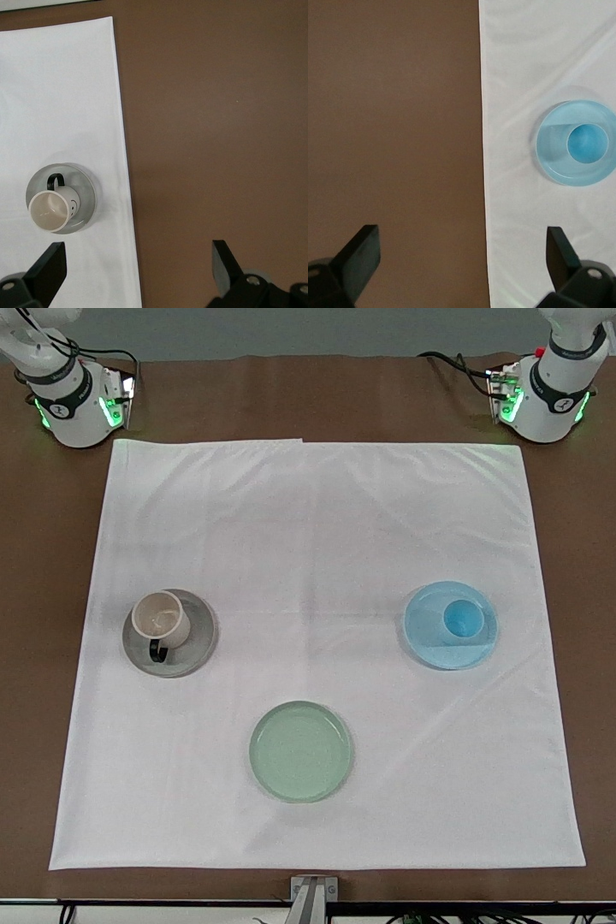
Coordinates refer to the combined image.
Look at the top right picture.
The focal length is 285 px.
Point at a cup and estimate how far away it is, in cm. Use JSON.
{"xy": [587, 143], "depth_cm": 59.1}
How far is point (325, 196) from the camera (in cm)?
63.7
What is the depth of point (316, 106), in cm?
60.6
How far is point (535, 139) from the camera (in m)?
0.60
